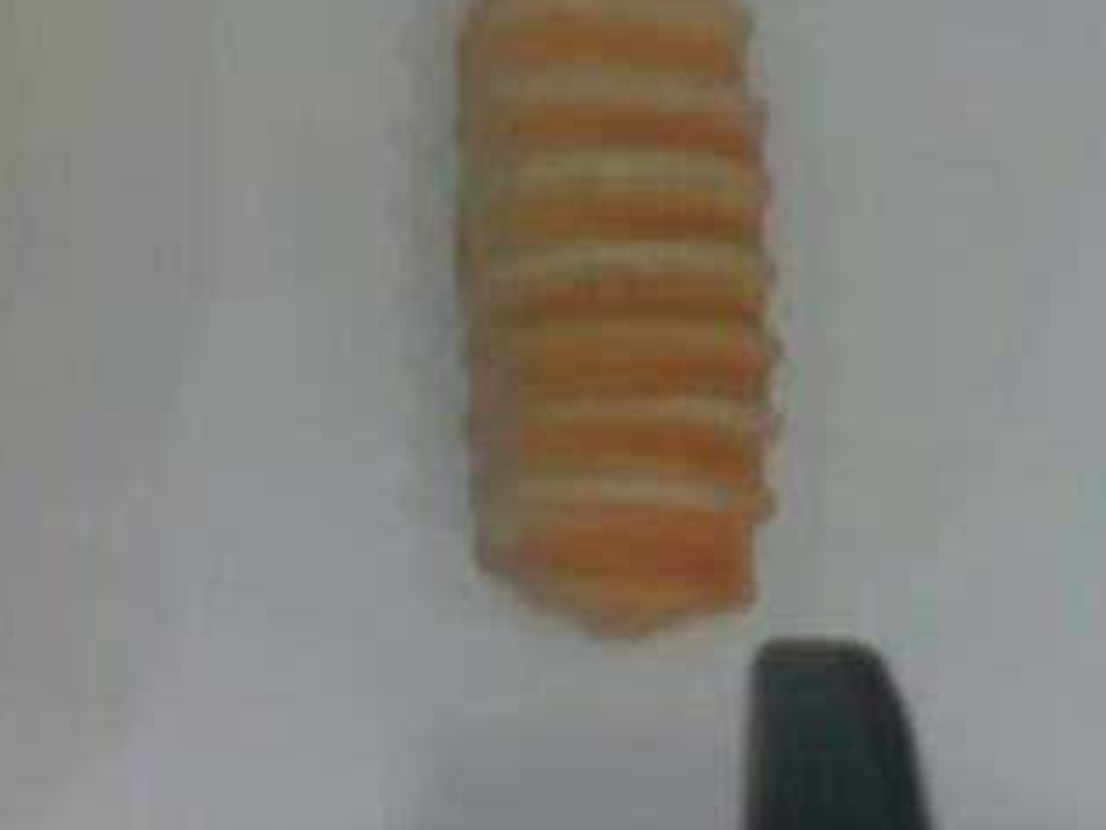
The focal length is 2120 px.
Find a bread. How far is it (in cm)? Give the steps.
Position in the image: (617, 278)
Edge pixels: (463, 288), (771, 274)
Size in the image = √((771 − 463)² + (288 − 274)²) = 308 px
Actual size ≈ 6.1 cm
Depth = focal length × actual size ÷ size in the image = 2120 × 6.1 ÷ 308 = 42.0 cm
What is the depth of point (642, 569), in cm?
39.6
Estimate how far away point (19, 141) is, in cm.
44.8
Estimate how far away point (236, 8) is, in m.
0.459
